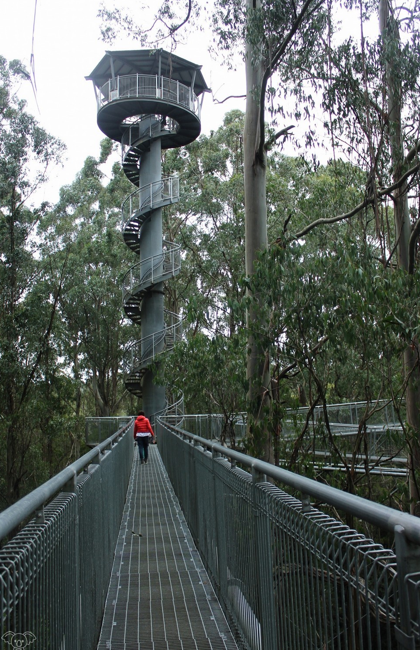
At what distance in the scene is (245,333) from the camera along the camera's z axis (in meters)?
8.90

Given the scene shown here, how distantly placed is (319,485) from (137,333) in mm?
35983

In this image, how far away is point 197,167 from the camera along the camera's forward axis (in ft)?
100

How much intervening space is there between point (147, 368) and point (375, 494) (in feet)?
51.4

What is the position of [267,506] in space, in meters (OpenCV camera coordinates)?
(0.28, 0.89, 3.06)

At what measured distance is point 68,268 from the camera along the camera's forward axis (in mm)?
31069

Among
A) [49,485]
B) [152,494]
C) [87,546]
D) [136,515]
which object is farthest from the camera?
[152,494]

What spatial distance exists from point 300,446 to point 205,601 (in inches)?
252

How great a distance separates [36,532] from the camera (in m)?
2.31

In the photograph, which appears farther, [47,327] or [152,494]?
[47,327]

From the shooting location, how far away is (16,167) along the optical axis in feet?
73.9

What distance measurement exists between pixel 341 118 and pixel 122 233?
20332mm

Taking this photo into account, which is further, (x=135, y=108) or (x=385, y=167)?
(x=135, y=108)

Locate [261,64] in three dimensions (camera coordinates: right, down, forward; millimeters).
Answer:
(921, -4658, 11111)

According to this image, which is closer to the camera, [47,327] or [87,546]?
[87,546]

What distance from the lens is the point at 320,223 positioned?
10641mm

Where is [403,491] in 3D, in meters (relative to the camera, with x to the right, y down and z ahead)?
(2.75, 2.35, 8.80)

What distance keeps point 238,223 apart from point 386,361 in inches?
570

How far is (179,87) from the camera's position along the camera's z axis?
28.6 meters

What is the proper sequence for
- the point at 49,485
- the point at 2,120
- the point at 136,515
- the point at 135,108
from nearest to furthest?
the point at 49,485, the point at 136,515, the point at 2,120, the point at 135,108

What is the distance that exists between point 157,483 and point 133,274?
56.8 feet

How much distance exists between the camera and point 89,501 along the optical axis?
155 inches

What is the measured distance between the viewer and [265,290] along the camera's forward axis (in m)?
8.39
